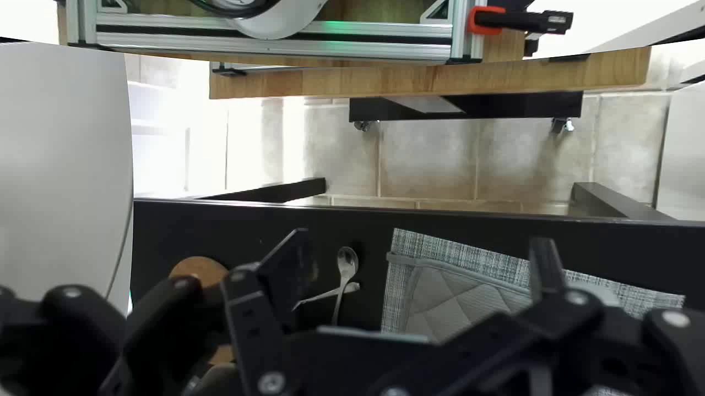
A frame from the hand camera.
Relative to the camera, the spot at (178,272) sits at a depth of twenty-two inches.
Relative to the camera, the spot at (465,357) sits at a depth of three inches.
Relative to the camera, the spot at (456,198) sits at a depth of forty-nine inches.
Relative to the camera, the spot at (173,168) sits at a depth of fifty-two inches.
Relative to the camera, the spot at (678,177) sits at a depth of forty-two inches.
Relative to the camera, the spot at (466,71) sits at a depth of twenty-two inches.
The Euclidean distance from the spot at (302,150) to the spot at (173,168) measures seventeen inches.
The distance between the camera and the spot at (302,150) comes out to fifty inches.
